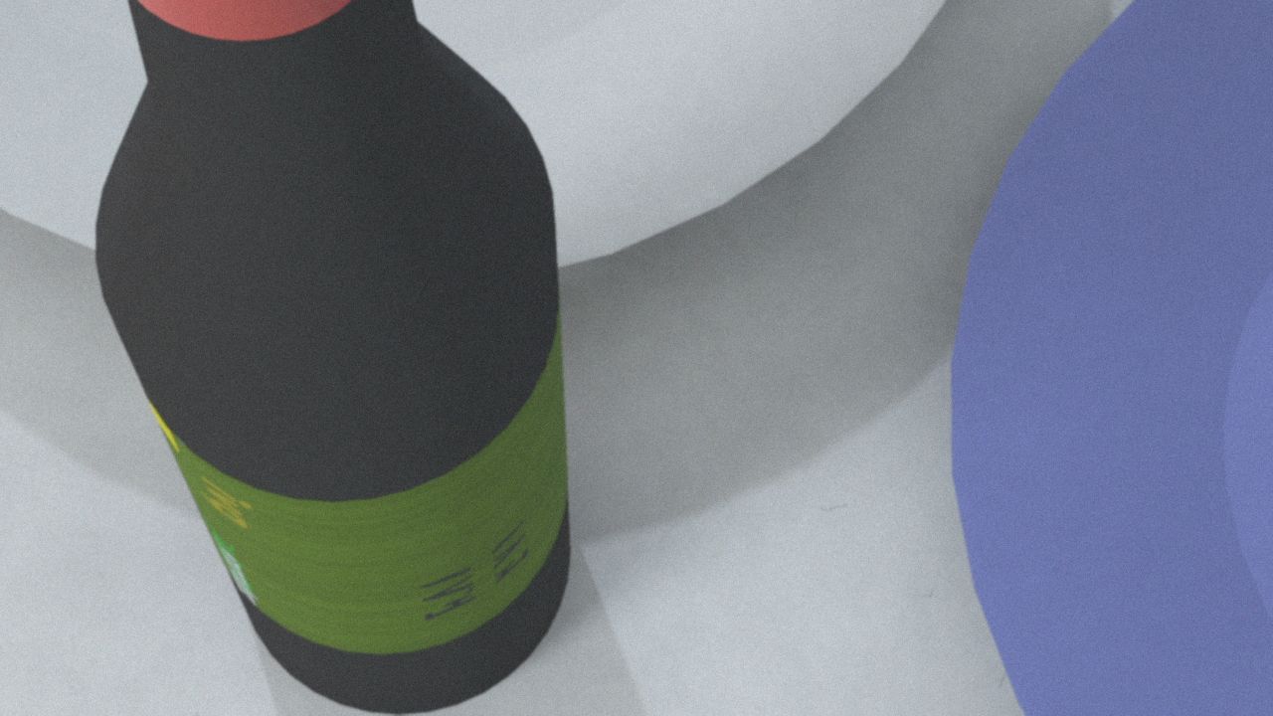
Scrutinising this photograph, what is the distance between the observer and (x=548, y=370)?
355 millimetres

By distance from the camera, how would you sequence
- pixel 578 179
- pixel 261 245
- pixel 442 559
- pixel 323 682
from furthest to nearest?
pixel 578 179 → pixel 323 682 → pixel 442 559 → pixel 261 245

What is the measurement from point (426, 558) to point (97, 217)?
0.074 meters

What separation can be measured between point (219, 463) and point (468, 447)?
3.3 cm

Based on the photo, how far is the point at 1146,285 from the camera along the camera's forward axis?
18.55 inches

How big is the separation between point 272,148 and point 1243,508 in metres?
0.241

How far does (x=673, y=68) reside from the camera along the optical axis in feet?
1.598

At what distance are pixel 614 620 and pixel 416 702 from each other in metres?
0.039

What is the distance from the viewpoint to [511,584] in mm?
408

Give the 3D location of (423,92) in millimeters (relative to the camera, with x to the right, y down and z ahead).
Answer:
(-24, -30, 294)

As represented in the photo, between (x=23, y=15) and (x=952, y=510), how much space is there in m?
0.200

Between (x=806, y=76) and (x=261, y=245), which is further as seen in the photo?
(x=806, y=76)

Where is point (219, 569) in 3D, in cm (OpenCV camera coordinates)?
(-7.5, 3.8, 46.0)

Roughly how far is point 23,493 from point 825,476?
146 millimetres

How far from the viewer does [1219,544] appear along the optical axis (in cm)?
45.8

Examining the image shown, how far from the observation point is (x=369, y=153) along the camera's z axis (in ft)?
0.942

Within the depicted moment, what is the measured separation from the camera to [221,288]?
30.4 cm

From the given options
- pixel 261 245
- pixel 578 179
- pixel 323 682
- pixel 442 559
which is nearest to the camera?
pixel 261 245

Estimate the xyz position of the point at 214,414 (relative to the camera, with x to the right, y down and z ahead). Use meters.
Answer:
(-0.053, 0.007, 0.322)

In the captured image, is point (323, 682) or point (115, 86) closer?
point (323, 682)

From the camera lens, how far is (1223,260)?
1.565 feet

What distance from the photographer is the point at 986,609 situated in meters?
0.440
